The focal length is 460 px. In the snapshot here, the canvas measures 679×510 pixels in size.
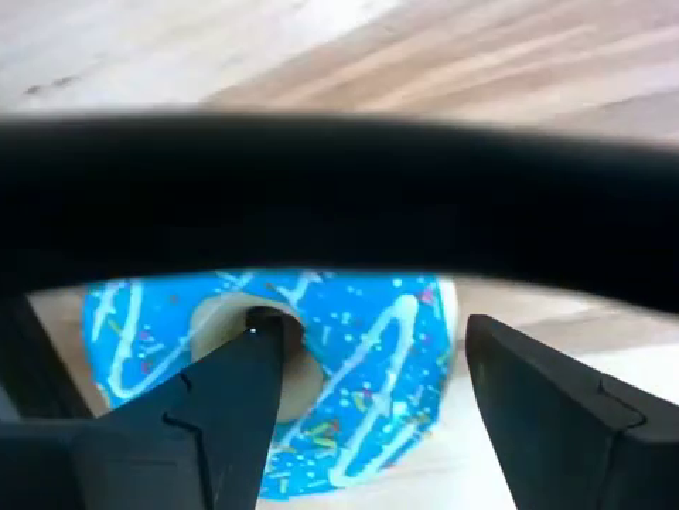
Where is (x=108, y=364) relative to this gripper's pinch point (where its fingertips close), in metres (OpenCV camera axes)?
(-0.067, 0.007, 0.002)

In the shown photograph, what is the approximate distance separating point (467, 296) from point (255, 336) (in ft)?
0.188

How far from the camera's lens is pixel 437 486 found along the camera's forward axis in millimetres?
142

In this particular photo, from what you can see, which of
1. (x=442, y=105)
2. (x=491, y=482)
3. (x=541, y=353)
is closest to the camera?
(x=541, y=353)

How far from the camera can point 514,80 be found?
10.0 centimetres

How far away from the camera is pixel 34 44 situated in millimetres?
114

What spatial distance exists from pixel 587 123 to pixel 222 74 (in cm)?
8.4

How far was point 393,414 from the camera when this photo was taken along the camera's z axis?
0.327 ft

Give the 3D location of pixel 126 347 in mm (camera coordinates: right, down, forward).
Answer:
(-51, 22, 109)

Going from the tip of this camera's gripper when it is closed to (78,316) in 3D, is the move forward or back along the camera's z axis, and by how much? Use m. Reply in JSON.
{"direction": "forward", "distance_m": 0.034}

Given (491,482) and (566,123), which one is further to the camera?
(491,482)

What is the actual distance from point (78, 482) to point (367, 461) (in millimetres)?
80

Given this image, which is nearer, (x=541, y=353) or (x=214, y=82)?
(x=541, y=353)

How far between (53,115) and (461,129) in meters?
0.104

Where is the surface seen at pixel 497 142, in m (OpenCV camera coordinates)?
(0.036, -0.026, 0.105)

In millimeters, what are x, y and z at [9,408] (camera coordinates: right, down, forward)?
(-112, 52, 153)

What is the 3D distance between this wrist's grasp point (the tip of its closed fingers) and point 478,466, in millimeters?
61

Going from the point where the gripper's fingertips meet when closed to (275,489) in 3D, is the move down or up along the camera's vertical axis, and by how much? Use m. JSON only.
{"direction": "down", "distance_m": 0.037}

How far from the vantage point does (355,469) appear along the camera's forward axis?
106 mm

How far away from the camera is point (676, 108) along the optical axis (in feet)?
0.321

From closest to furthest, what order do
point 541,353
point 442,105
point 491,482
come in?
point 541,353, point 442,105, point 491,482

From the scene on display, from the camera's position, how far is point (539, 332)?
0.119m

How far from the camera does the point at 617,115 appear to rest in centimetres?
10.0

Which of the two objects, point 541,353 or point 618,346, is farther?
point 618,346

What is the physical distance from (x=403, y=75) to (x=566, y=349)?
8.1 centimetres

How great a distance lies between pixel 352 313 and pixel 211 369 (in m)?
0.031

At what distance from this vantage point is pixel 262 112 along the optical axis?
0.364 ft
